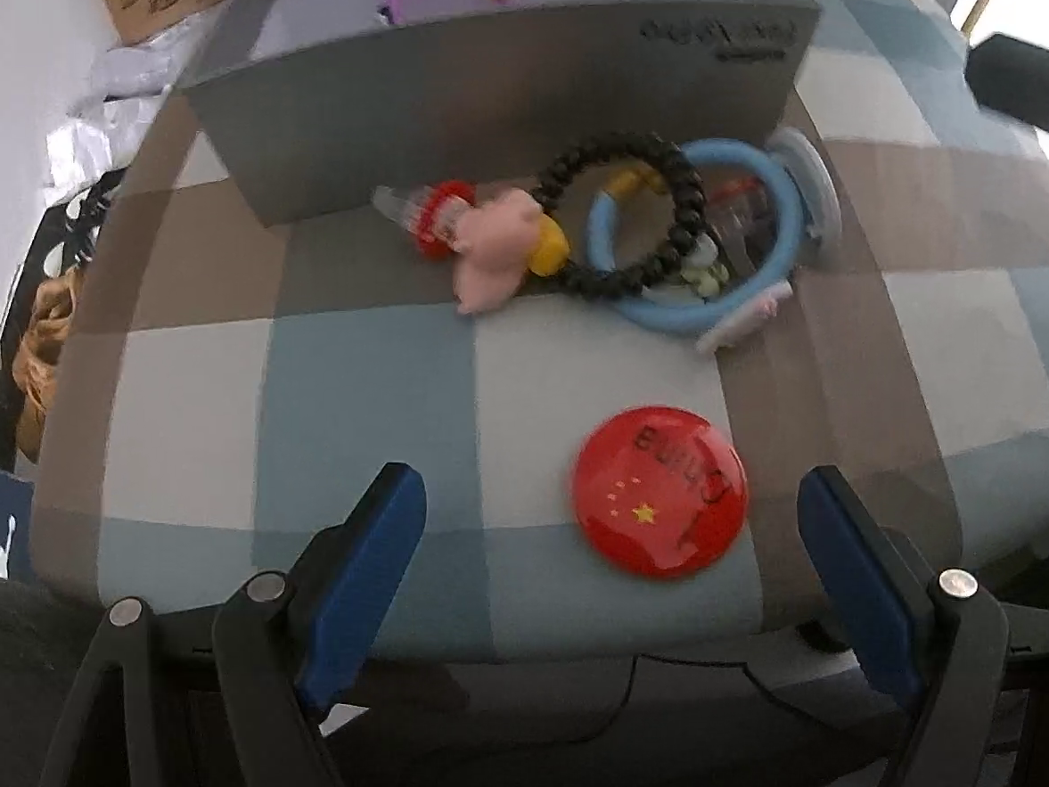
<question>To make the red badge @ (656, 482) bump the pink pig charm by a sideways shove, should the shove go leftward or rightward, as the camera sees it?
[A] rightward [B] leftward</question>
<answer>B</answer>
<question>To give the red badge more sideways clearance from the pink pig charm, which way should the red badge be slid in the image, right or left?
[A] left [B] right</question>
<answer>B</answer>
